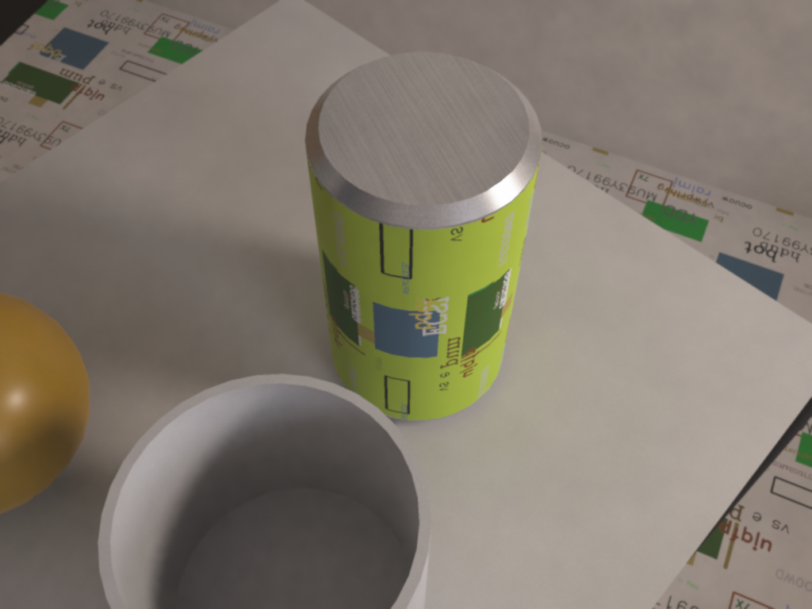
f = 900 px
Now determine: the can at [421, 226] or pixel [88, 502], which is farther from the camera? pixel [88, 502]
Say which is more distant from the camera: pixel [729, 442] or pixel [574, 74]. pixel [574, 74]
Give the depth of pixel [368, 350] relative to the camera. 29.5 cm
How far is pixel [400, 292] from me, looking through this camera? 25.9 cm
